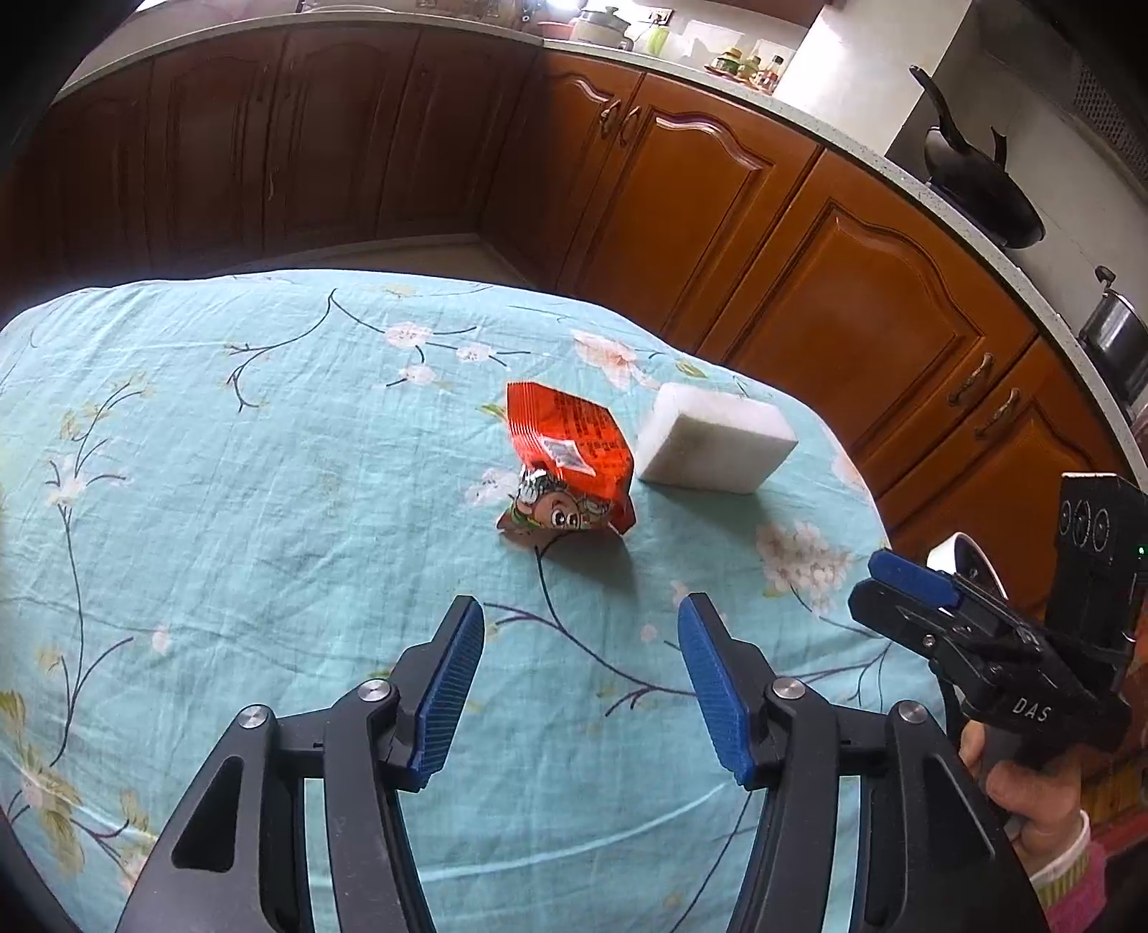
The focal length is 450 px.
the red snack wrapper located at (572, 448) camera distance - 6.7 inches.
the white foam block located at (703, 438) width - 2.1 inches.
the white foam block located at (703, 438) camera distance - 8.3 inches.
